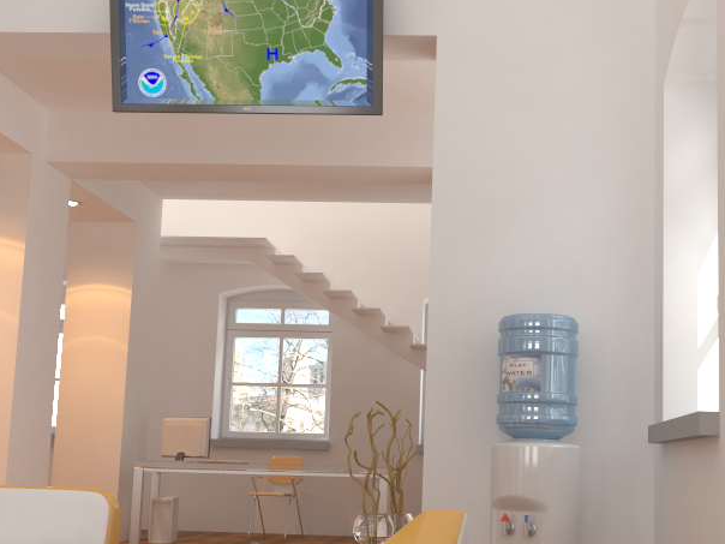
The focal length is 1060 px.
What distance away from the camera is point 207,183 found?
10379 millimetres

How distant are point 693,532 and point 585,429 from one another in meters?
1.23

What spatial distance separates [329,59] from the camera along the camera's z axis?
5.47 meters

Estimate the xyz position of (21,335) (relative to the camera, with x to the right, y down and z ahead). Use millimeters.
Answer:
(-2478, 471, 8003)

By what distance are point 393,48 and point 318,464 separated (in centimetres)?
676

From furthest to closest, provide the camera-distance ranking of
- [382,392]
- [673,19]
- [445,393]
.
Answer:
[382,392] > [445,393] > [673,19]

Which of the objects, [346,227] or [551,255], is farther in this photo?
[346,227]

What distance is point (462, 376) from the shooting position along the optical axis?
5221 mm

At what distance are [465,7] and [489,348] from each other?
1.78m

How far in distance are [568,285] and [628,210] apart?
48cm

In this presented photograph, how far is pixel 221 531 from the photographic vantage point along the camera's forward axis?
11.6 metres

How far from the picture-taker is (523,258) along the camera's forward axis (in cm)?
529

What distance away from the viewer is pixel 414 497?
37.5 feet

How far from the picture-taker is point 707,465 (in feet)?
12.0

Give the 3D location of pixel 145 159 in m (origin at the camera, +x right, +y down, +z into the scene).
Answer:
(-1.63, -0.85, 8.28)

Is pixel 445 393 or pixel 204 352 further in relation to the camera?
pixel 204 352

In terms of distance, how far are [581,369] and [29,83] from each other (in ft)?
15.5

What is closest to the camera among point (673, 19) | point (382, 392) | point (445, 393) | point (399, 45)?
point (673, 19)

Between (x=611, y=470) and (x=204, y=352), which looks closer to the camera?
(x=611, y=470)

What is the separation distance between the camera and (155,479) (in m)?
10.5

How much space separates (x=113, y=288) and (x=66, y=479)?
1.81 m

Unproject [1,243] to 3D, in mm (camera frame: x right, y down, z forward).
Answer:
(-2632, -204, 8097)

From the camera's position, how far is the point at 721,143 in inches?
140
